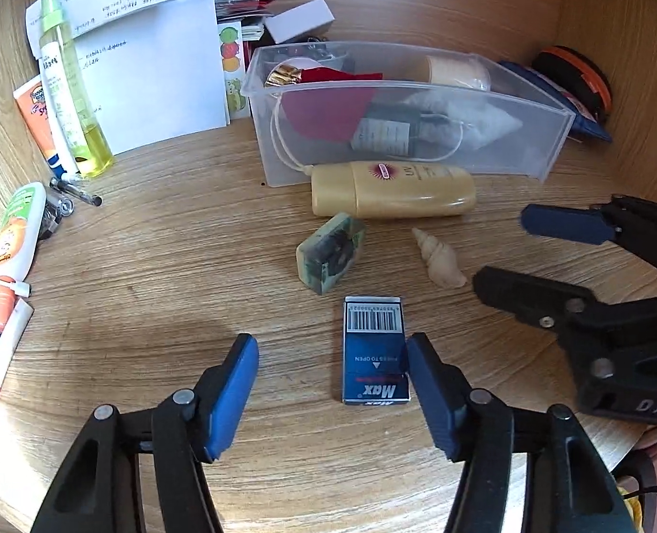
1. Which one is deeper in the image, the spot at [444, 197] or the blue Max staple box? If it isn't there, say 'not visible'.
the spot at [444, 197]
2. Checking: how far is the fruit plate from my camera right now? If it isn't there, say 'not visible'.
not visible
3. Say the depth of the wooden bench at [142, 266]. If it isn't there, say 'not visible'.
15.4 cm
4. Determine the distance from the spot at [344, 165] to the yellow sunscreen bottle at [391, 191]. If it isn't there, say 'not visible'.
3.3 cm
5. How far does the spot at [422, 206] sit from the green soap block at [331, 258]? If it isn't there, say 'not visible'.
6.7 cm
